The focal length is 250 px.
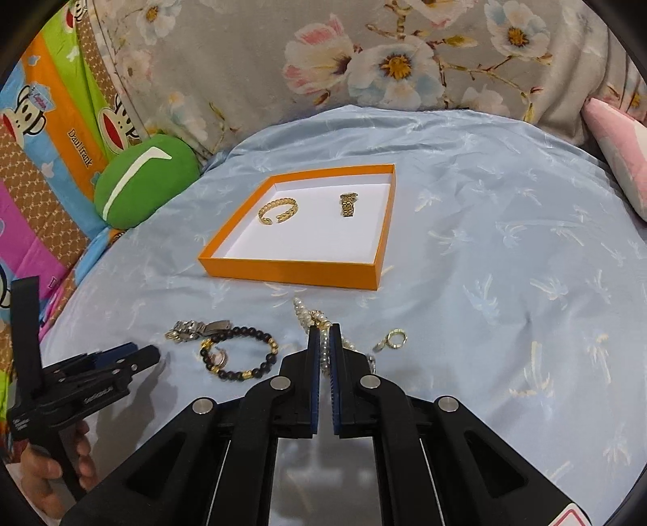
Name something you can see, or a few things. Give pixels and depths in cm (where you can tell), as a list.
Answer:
- silver watch (197, 328): 21.6 cm
- dark bead bracelet (240, 352)
- gold bangle (278, 211)
- white pearl bracelet (309, 315)
- orange tray (291, 274): 23.3 cm

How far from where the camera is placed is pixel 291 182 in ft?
1.288

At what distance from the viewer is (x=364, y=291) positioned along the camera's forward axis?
0.216m

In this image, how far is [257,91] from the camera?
48.9 centimetres

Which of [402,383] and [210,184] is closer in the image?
[402,383]

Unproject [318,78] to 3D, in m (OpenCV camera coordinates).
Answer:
(-0.017, -0.445, 0.451)

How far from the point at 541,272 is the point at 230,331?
0.986ft

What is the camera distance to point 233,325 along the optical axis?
22.2 centimetres

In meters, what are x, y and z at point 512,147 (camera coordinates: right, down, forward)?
(0.359, -0.239, 0.335)

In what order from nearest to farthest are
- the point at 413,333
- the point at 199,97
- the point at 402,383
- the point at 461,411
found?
the point at 461,411, the point at 402,383, the point at 413,333, the point at 199,97

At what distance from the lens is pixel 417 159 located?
381 mm

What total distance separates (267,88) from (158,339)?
58.6 centimetres

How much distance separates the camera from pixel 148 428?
0.497 feet

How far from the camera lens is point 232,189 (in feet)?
1.617

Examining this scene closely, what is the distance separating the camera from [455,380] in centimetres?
14.1

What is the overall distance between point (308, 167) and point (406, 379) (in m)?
0.435

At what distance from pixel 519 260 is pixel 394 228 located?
143 millimetres

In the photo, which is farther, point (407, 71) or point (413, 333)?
point (407, 71)
